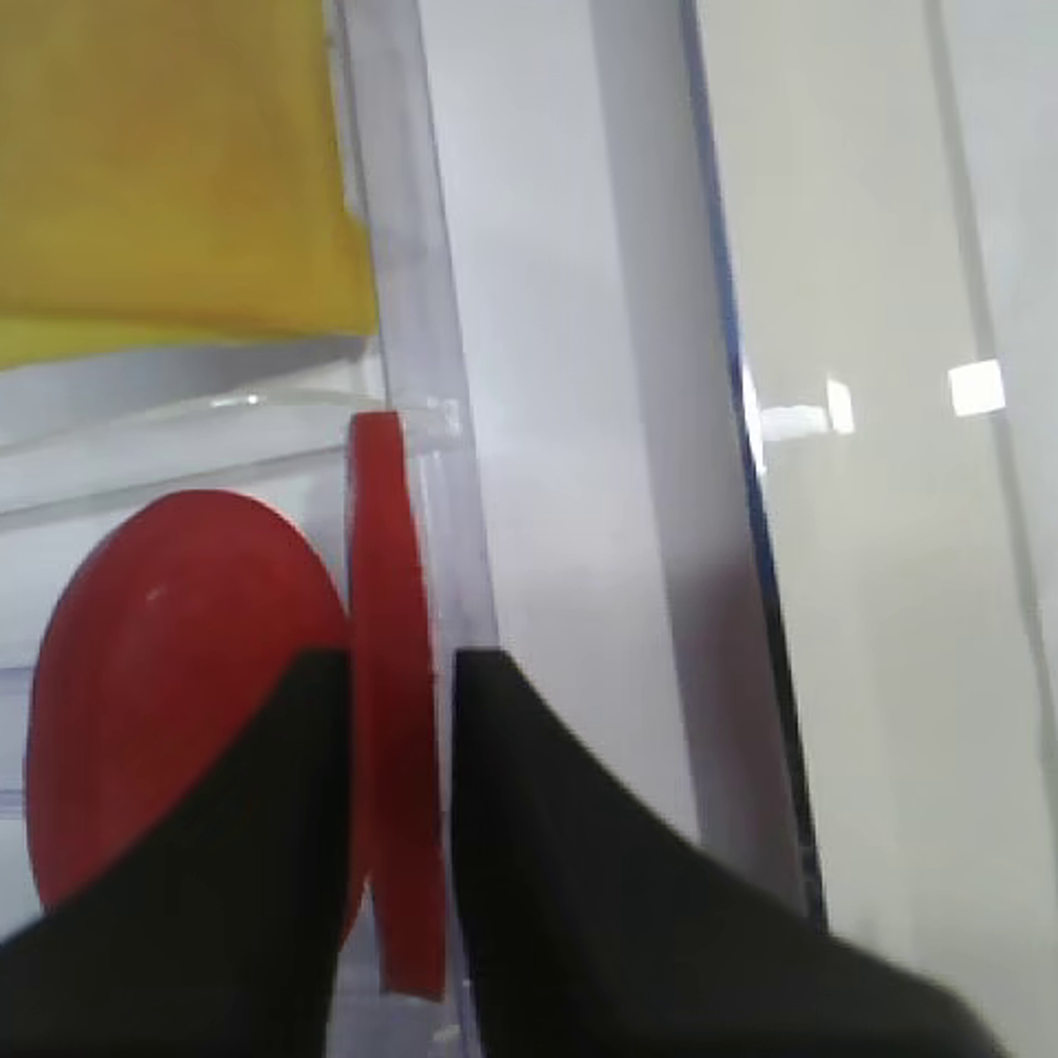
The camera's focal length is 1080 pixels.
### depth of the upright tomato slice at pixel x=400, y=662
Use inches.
Roughly 4.5 inches.

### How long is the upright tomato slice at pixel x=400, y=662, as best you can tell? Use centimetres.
Probably 6.9 centimetres.

